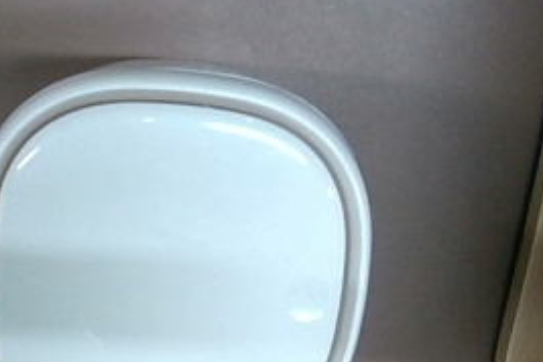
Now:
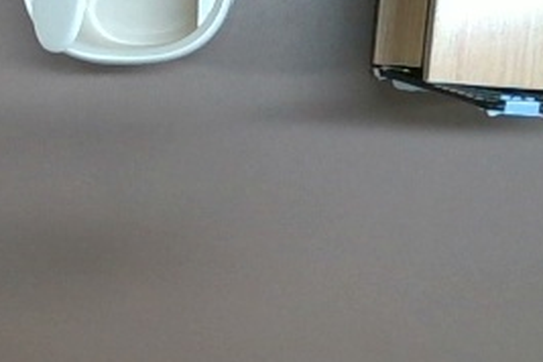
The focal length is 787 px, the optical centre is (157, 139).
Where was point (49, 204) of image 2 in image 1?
out of view
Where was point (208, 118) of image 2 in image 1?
out of view
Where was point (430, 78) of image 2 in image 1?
out of view
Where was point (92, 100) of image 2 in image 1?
out of view
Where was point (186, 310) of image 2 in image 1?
out of view
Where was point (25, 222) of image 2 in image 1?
out of view
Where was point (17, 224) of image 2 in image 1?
out of view
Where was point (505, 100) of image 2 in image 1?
out of view
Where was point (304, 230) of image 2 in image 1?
out of view
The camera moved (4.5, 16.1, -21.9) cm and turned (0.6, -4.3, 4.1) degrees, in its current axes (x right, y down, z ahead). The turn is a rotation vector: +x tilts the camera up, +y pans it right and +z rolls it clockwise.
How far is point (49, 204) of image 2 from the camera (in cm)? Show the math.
Match in image 1: out of view, so can't triangulate
Depth by eye: about 63.8 cm
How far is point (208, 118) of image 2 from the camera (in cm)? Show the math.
Match in image 1: out of view, so can't triangulate
Depth by eye: about 61.9 cm
